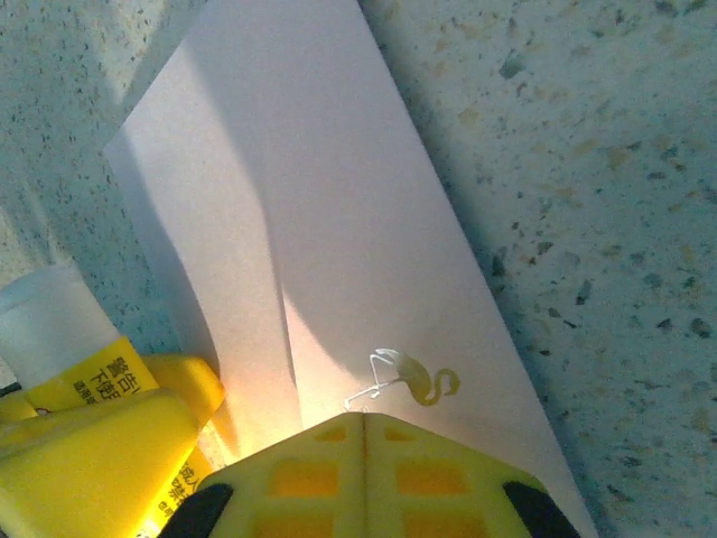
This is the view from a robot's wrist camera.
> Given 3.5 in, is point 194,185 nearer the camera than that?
No.
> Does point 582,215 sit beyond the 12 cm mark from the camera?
No.
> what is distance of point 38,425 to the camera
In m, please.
0.095 m.
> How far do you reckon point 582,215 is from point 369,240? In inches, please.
1.7 in.
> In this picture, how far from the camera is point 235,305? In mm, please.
132 mm.
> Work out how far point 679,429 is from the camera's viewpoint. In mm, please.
75 mm.
